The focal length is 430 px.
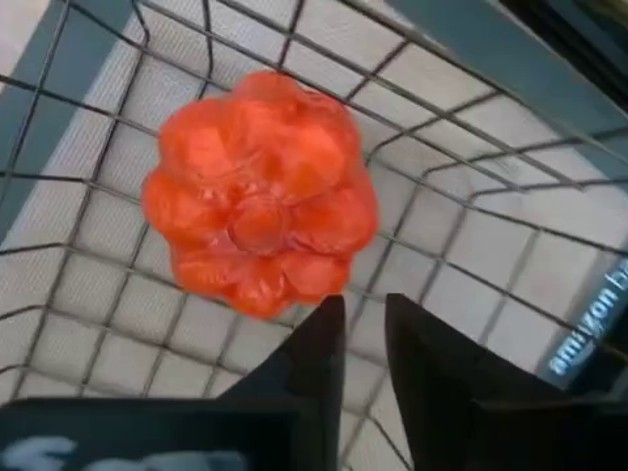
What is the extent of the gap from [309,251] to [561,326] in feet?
0.547

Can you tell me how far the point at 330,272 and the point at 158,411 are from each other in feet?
0.272

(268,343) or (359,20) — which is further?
(268,343)

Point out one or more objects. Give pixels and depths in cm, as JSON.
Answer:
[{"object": "red-orange ribbed fruit", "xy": [262, 211], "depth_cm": 10.9}]

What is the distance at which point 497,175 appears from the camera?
0.182 metres

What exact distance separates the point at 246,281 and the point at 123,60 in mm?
108

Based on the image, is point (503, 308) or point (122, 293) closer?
point (122, 293)

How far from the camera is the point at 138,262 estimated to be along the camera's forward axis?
17.7 centimetres

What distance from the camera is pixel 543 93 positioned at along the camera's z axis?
0.186 m

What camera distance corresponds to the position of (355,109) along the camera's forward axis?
173 mm

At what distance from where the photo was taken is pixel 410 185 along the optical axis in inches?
7.38

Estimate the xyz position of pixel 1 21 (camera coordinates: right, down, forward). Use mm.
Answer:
(-113, -77, 154)

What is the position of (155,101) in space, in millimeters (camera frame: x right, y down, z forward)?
(-62, -53, 166)

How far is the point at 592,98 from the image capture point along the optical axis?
0.190m

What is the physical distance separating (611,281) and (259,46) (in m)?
0.203

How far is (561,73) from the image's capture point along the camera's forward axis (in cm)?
18.6

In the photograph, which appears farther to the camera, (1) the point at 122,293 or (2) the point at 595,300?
(2) the point at 595,300

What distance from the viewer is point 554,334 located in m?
0.213
